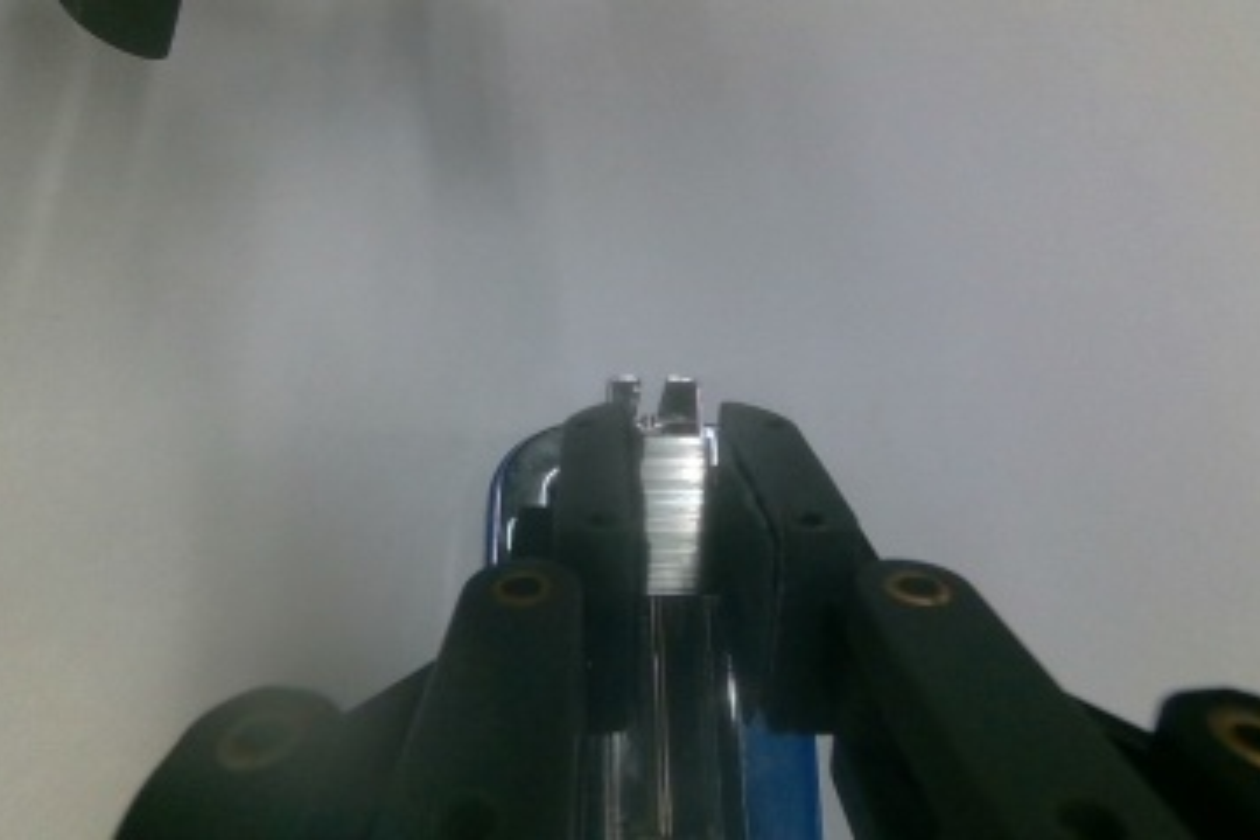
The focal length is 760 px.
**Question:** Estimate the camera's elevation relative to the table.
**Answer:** 14.5 centimeters

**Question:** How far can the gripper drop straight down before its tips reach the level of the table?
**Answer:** 4.2 centimeters

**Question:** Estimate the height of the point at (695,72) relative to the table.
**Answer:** 0.0 centimeters

